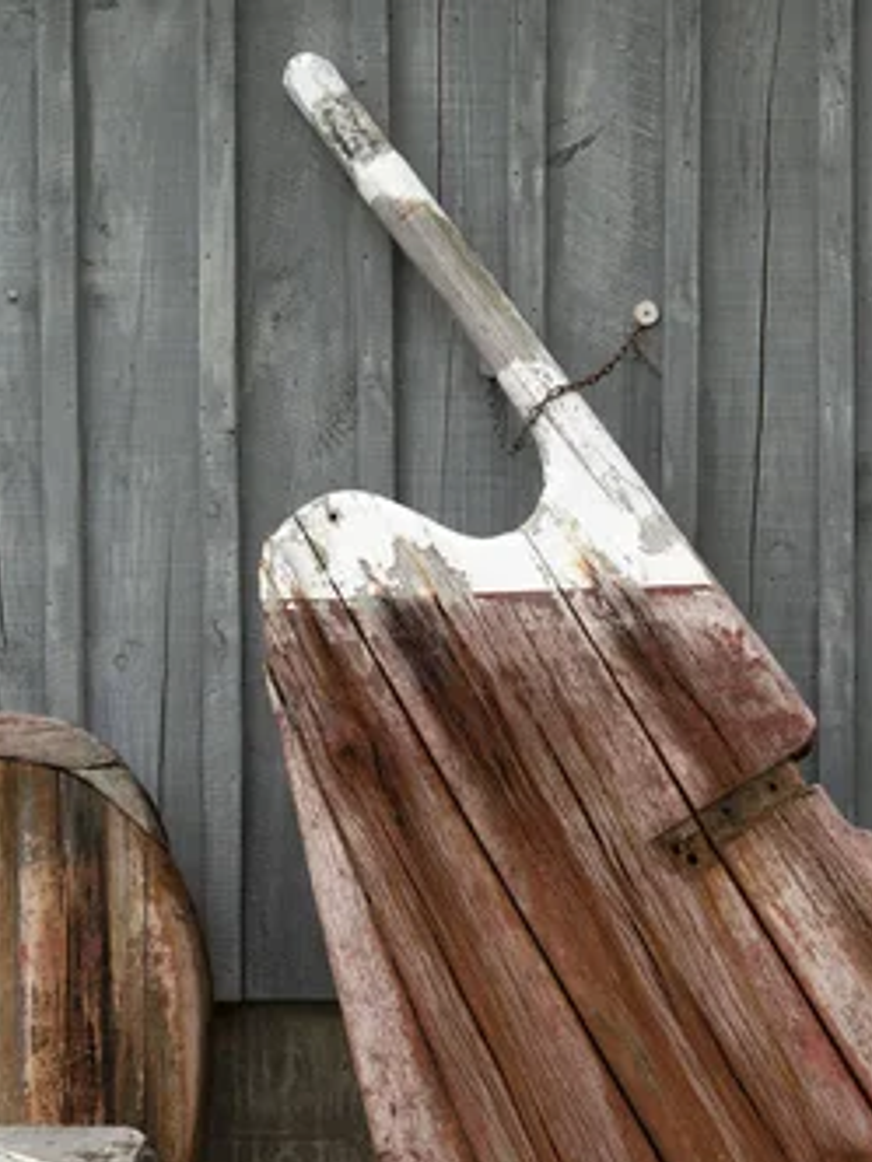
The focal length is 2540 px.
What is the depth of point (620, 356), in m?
5.133
